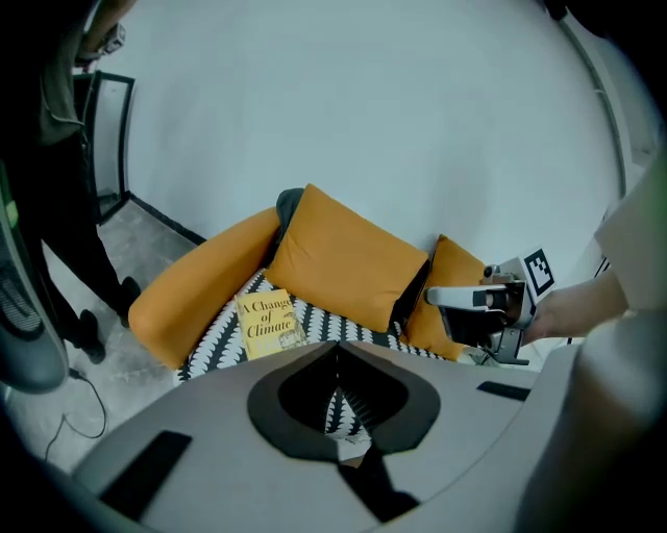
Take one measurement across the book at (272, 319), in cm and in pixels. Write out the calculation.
Actual size: about 15.7 cm
Edge pixels: (240, 329), (296, 313)
Apparent size = sqrt((296 - 240)^2 + (329 - 313)^2) = 58 px
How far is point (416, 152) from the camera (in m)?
0.541
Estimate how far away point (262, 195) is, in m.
0.716
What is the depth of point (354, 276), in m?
0.517
